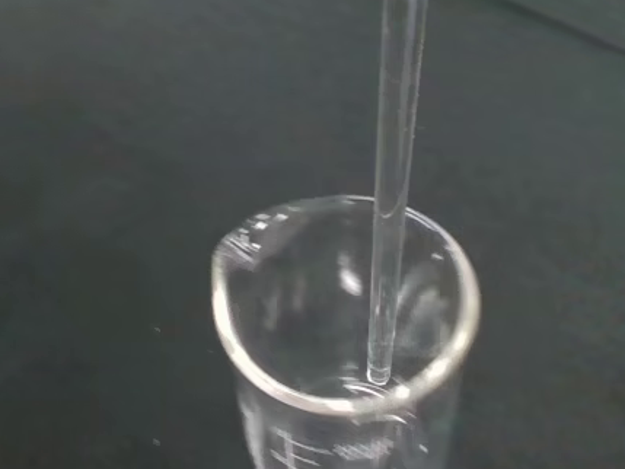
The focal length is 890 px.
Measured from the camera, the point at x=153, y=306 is 34.8cm away.
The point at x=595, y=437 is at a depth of 30.5cm.
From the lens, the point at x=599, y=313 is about 33.6cm away.
